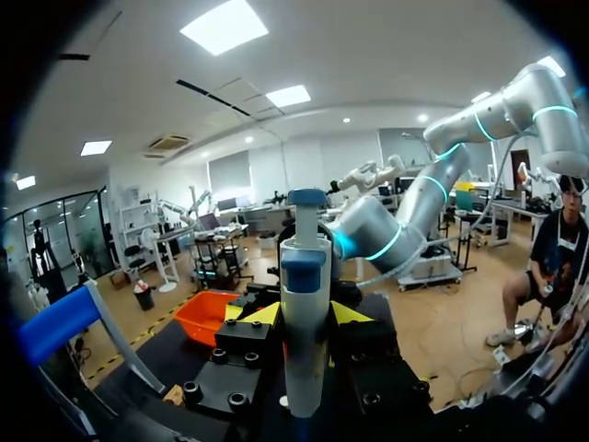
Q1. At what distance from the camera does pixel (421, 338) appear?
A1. The distance from the camera to pixel (421, 338) comes out to 3.6ft.

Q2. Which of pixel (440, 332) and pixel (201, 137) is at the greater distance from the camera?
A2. Checking pixel (440, 332) against pixel (201, 137), the farther from the camera turns out to be pixel (201, 137).

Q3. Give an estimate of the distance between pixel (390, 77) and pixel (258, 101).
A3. A straight line from pixel (390, 77) to pixel (258, 101) would be 6.8ft long.

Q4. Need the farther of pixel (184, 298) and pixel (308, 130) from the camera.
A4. Between pixel (184, 298) and pixel (308, 130), the one lying at greater depth is pixel (308, 130).

